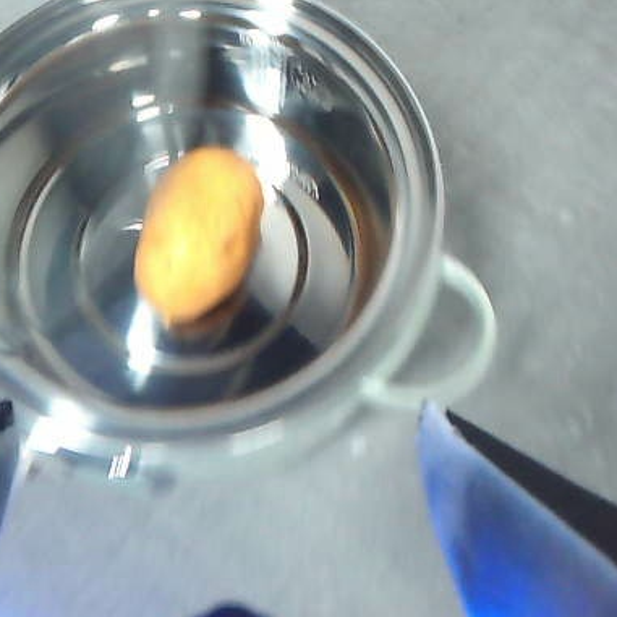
> The potato, length end to end? In centimetres, please. Reply in plain English.
Probably 9.3 centimetres.
> Is the potato small enough across to fit a 11 centimetres opening? Write 1 for yes and 0 for no.
1
> For this image, determine the depth of the potato. In centimetres, please. Reply in plain English.
I'd say 34.4 centimetres.
